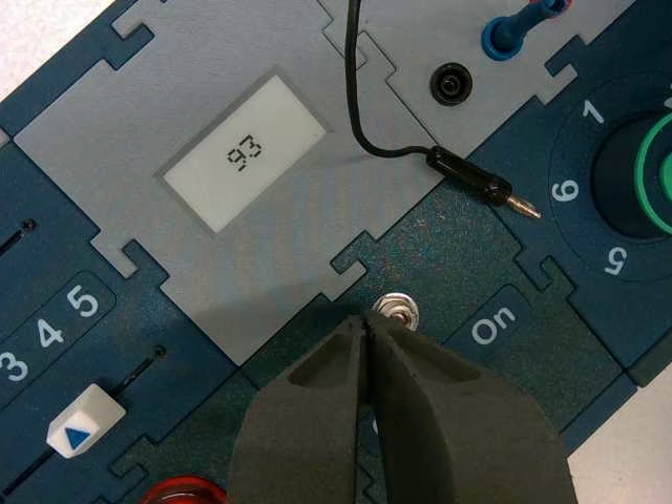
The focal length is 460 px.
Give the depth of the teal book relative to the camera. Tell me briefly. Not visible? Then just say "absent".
absent

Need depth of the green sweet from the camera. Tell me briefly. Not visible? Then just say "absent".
absent

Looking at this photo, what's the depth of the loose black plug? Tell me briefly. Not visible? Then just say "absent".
It's roughly 14.7 centimetres from the lens.

